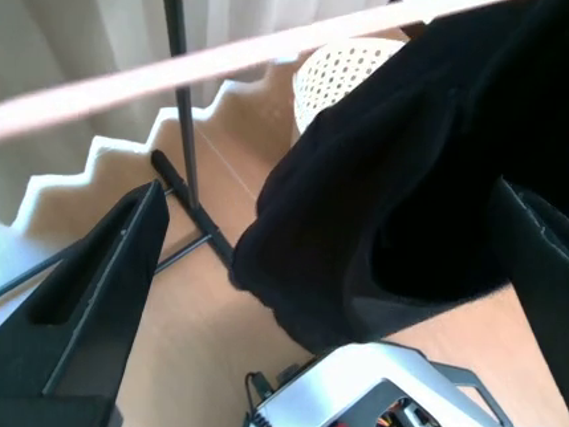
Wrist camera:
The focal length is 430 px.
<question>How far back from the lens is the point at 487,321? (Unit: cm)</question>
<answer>117.9</answer>
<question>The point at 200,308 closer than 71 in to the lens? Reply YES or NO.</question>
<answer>YES</answer>
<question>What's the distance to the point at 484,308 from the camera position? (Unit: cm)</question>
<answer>119.3</answer>
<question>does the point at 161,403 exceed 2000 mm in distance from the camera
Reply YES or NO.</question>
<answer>NO</answer>
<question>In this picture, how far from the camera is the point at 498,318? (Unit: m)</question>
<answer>1.187</answer>
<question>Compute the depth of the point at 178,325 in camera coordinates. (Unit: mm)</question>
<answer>1059</answer>
